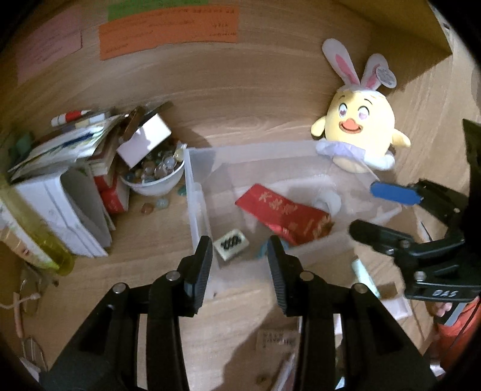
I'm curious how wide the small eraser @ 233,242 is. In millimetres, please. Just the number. 35
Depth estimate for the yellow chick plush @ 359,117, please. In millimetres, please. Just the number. 257
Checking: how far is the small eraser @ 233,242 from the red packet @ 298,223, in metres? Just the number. 0.082
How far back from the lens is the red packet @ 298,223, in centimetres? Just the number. 21.6
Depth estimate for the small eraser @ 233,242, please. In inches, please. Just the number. 7.8
